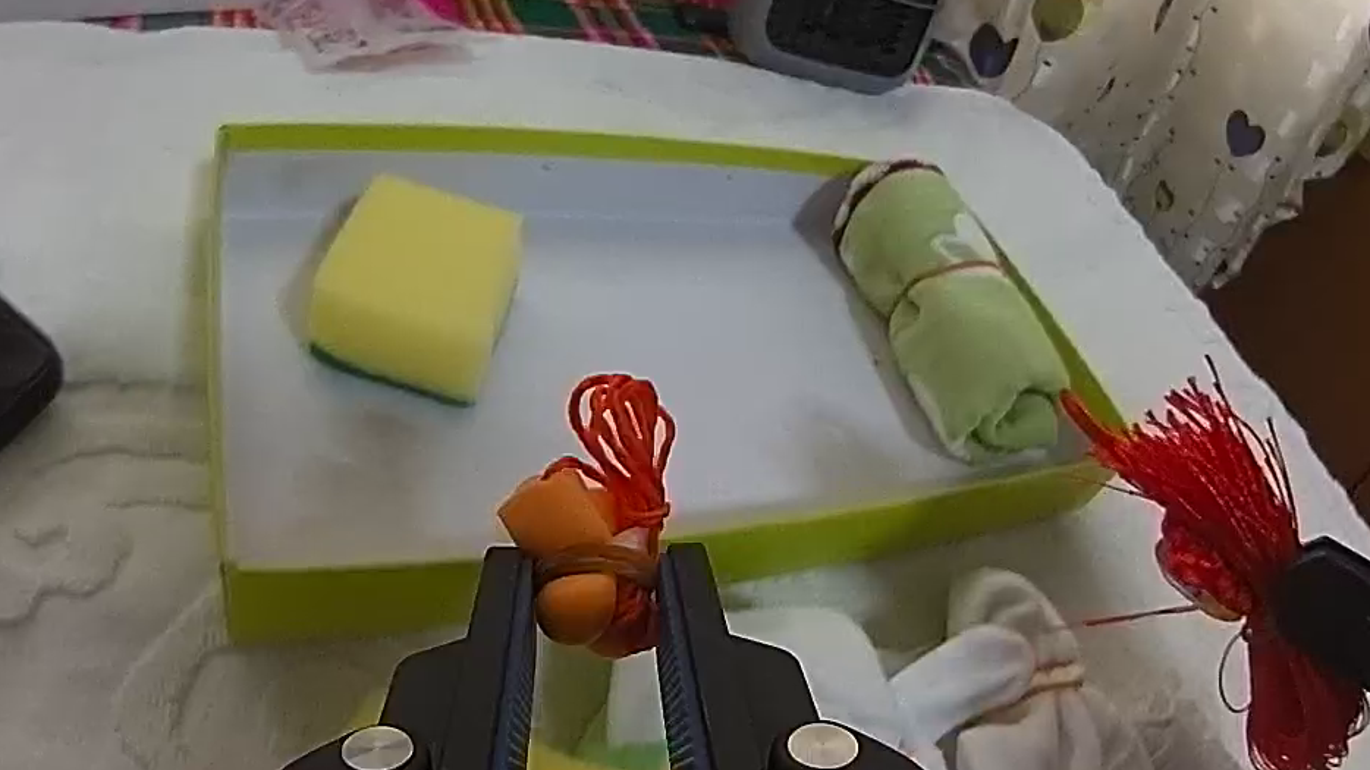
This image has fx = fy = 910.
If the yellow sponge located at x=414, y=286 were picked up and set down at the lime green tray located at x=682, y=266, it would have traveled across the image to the right.
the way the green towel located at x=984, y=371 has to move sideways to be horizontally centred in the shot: left.
